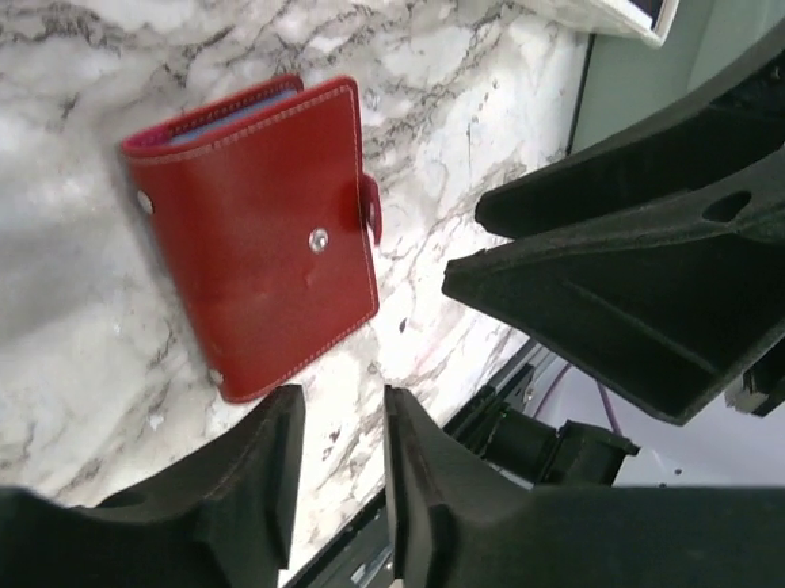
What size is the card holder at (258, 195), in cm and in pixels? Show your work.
Actual size ≈ 10.2 cm
Edges: (229, 97), (329, 348)
Size in the image = √((329 − 229)² + (348 − 97)²) = 270 px
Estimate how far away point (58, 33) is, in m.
0.13
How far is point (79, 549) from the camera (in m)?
0.04
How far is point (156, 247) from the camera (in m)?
0.17
